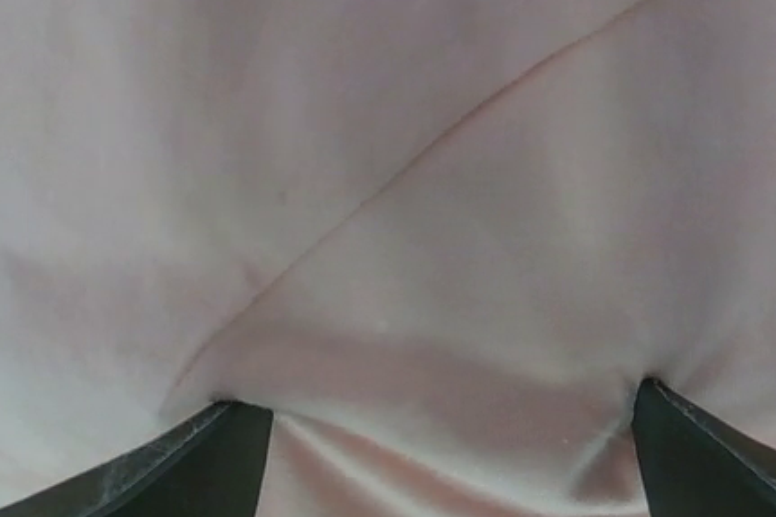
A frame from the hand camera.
1. Euclidean distance, fingertips → the layered cloth at [425, 107]?
A. 4.8 in
B. 2.5 in
B
